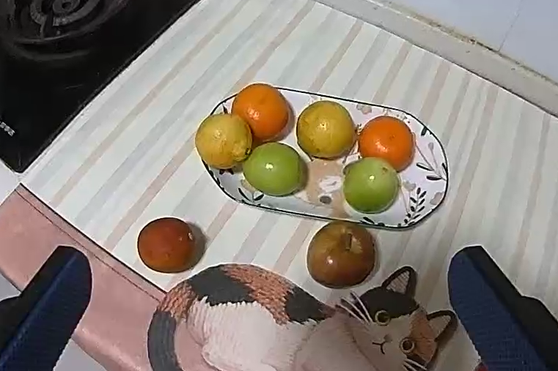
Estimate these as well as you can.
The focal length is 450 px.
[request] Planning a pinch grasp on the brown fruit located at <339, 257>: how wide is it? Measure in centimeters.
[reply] 6.3cm.
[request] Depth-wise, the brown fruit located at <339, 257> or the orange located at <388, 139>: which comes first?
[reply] The brown fruit.
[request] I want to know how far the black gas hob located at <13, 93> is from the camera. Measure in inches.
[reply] 21.2in.
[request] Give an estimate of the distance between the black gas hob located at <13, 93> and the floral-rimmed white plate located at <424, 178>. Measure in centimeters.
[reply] 53.5cm.
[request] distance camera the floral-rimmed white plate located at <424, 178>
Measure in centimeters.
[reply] 49.1cm.
